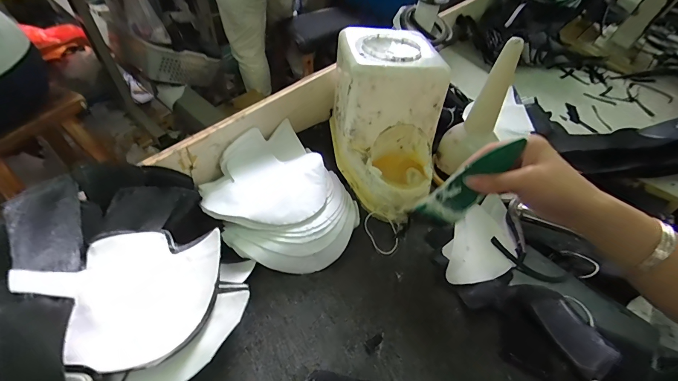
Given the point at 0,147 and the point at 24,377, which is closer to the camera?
the point at 24,377

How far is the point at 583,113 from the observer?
2.206ft

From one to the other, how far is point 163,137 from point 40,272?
1.379 metres

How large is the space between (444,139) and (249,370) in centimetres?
40.5

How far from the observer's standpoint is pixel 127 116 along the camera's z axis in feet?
5.344

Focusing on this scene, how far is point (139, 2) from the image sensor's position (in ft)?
3.896

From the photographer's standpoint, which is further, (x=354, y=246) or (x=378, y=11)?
(x=378, y=11)

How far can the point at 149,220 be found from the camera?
0.395 meters

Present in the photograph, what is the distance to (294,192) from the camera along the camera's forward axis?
16.58 inches

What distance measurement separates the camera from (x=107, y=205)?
37.3cm

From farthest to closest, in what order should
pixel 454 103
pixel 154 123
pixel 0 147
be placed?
pixel 154 123 → pixel 0 147 → pixel 454 103

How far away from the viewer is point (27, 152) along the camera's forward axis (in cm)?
136.4

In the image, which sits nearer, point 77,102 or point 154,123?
point 77,102

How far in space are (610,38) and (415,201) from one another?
0.801 meters

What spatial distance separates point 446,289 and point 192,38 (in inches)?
60.08

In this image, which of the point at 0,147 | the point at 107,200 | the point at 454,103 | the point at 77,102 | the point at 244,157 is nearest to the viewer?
the point at 107,200

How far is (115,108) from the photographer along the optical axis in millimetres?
1632

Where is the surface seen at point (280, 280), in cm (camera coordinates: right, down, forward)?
(-6.7, 10.3, 39.1)

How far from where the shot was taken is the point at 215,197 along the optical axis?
43.1 cm

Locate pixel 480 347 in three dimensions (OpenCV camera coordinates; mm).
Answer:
(150, 168, 361)

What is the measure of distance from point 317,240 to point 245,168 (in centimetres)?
16.4

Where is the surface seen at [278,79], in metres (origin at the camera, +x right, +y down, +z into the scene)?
(-0.319, -0.587, 1.794)

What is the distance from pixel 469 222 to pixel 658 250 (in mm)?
190
